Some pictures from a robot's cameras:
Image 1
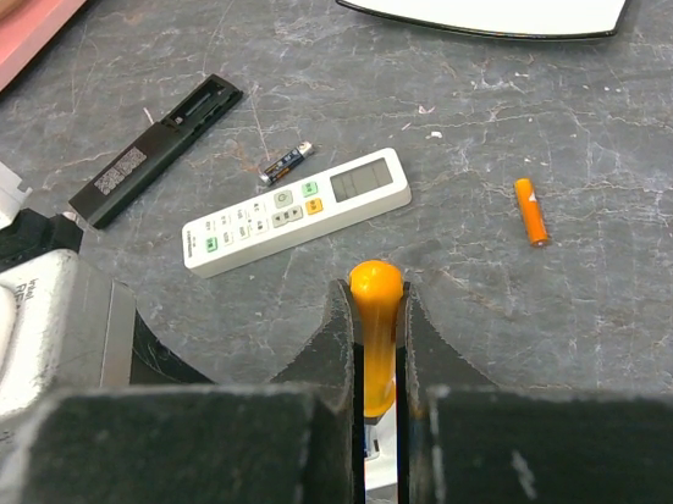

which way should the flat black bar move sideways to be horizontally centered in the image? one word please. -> Right.
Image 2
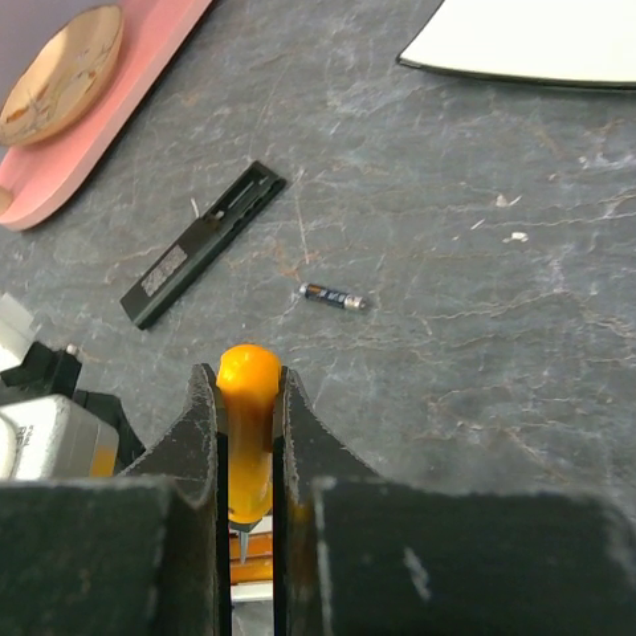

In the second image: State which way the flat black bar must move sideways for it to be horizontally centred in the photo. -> Right.
